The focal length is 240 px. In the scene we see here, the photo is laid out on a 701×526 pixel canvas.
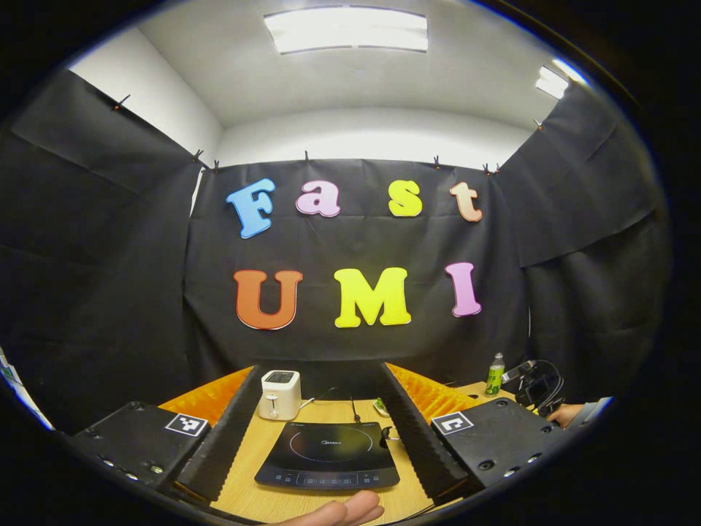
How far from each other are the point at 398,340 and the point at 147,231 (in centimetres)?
123.5

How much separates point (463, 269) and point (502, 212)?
1.848 ft

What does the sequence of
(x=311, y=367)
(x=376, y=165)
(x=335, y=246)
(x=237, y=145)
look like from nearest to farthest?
(x=311, y=367) < (x=335, y=246) < (x=376, y=165) < (x=237, y=145)

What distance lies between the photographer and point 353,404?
0.74 m

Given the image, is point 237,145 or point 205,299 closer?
point 205,299

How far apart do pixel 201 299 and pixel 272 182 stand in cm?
80.4

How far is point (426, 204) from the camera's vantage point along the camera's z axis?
3.954 feet

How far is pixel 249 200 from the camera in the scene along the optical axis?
1126 mm

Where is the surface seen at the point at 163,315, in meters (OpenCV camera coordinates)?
(-0.771, 0.252, 0.715)

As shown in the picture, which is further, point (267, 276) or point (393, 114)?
point (393, 114)

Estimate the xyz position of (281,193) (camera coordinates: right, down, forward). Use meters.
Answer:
(-0.364, -0.425, 1.166)

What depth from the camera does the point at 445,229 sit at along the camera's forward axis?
1148 mm

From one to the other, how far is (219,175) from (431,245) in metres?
1.30

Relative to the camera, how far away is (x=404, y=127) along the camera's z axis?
1932mm

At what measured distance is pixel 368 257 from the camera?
3.564 feet

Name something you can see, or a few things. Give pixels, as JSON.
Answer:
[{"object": "cooktop", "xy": [326, 456]}]

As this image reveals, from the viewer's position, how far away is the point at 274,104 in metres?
1.98

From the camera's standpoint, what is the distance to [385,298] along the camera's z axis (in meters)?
1.02
